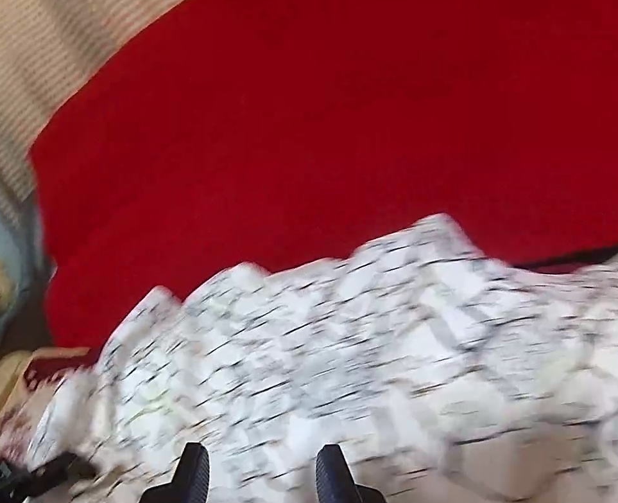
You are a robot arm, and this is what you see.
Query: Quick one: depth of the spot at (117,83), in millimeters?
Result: 625mm.
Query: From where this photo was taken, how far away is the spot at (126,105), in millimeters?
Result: 612mm.
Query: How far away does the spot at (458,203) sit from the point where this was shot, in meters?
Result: 0.384m.
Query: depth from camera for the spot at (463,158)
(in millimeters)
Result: 384mm.
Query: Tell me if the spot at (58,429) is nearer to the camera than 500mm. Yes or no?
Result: Yes.
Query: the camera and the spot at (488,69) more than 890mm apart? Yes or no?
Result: No.
